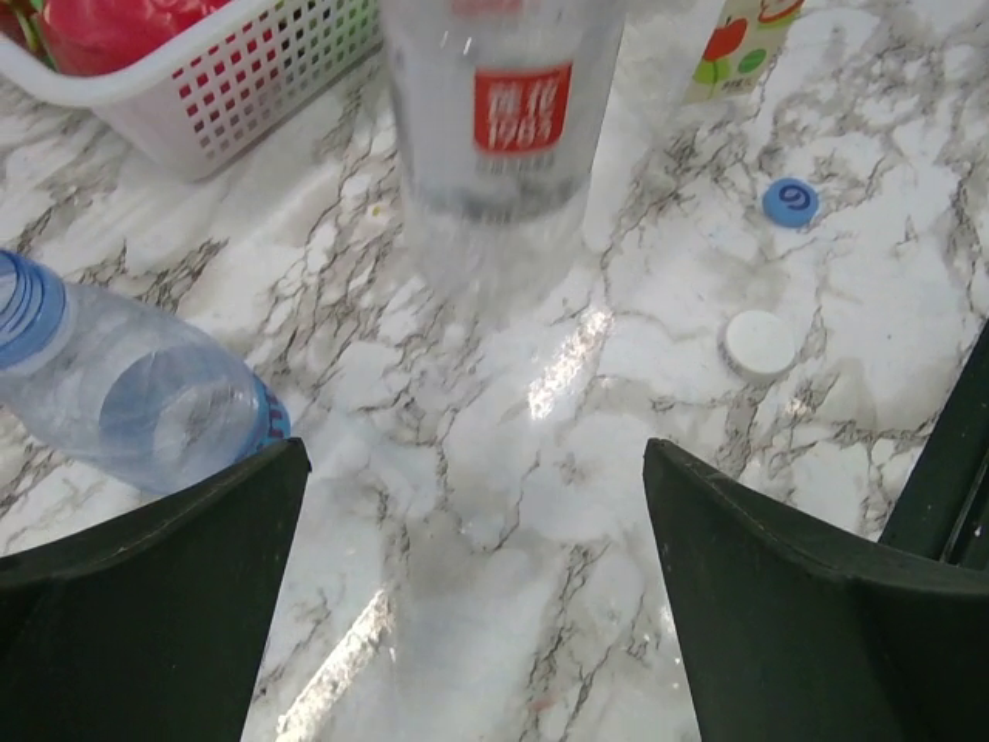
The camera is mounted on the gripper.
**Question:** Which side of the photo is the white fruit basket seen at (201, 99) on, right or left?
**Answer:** Left.

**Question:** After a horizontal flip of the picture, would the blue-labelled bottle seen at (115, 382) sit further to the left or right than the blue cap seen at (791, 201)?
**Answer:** Right.

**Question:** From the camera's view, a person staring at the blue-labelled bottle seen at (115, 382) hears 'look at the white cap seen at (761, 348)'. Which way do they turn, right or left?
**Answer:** Right.

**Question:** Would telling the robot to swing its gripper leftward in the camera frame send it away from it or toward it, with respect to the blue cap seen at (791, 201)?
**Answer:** Away from it.

